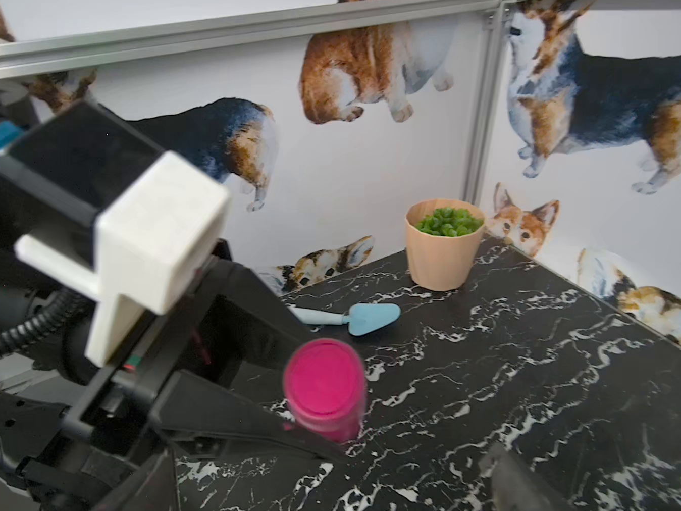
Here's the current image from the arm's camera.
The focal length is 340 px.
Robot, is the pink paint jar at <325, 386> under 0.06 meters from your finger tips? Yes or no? Yes
